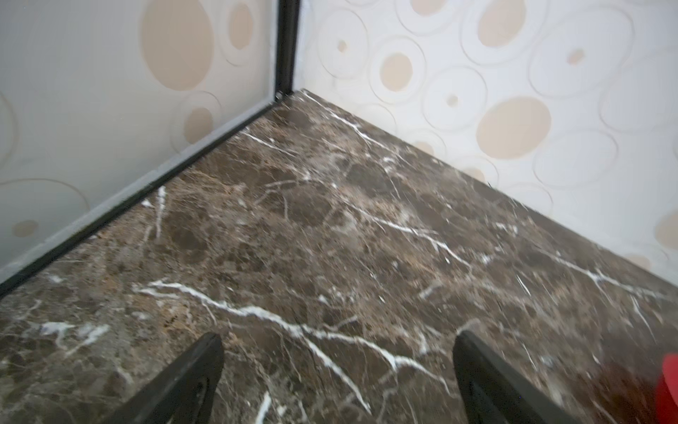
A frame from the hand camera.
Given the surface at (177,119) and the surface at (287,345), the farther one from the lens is the surface at (177,119).
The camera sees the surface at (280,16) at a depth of 16.5 inches.
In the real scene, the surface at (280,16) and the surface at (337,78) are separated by 5.4 inches, point to point.
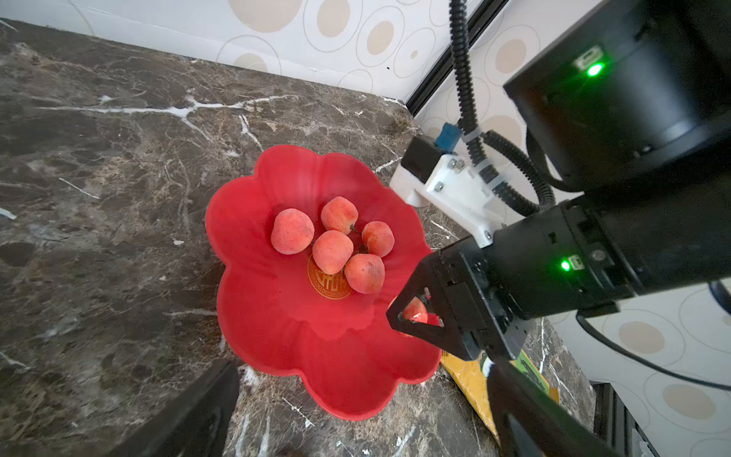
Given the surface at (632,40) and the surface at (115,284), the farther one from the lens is the surface at (115,284).
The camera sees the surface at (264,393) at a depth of 8.0 inches.
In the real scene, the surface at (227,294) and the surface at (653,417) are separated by 30.7 inches, point to point.
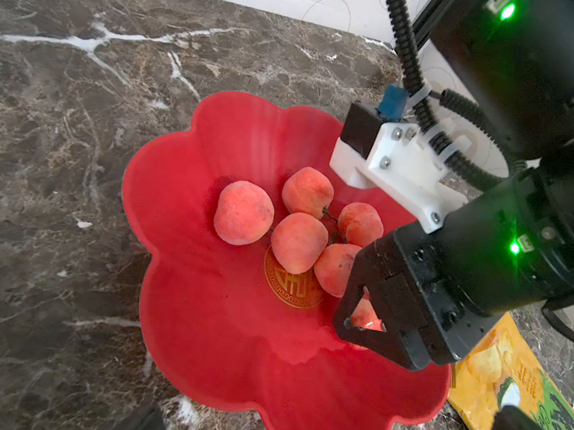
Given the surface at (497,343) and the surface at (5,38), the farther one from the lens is the surface at (497,343).
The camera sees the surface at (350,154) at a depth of 8.5 inches.
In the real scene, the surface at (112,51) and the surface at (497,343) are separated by 16.9 inches, point to point.
